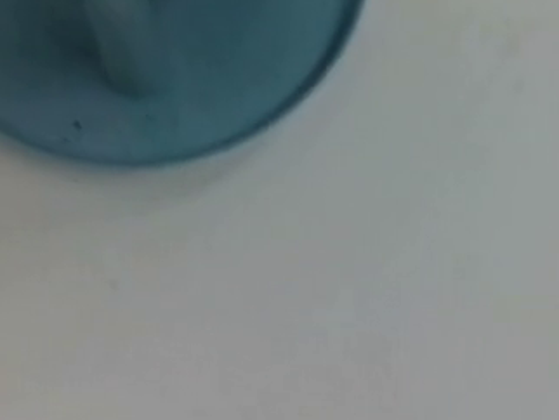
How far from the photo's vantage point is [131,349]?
1.274 feet

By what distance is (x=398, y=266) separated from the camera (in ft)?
1.299

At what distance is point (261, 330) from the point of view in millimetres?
390

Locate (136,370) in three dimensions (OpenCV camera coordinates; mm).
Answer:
(-52, 58, 387)

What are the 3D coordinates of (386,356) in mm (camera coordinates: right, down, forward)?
(39, 54, 387)

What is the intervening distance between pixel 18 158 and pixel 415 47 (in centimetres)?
16.2

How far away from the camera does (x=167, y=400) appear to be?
384 mm

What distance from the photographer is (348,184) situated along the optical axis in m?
0.405

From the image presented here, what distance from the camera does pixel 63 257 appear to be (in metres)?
0.397

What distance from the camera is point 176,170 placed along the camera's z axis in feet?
1.331

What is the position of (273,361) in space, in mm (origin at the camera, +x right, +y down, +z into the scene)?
(-2, 56, 387)

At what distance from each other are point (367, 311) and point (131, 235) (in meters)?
0.094

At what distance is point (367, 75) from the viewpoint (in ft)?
1.365

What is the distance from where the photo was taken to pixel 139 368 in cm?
38.7

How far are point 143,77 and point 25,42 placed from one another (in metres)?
0.053

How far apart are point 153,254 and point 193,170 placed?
3.6 centimetres

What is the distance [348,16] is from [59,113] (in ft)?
0.396

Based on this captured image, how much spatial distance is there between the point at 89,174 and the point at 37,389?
82 mm
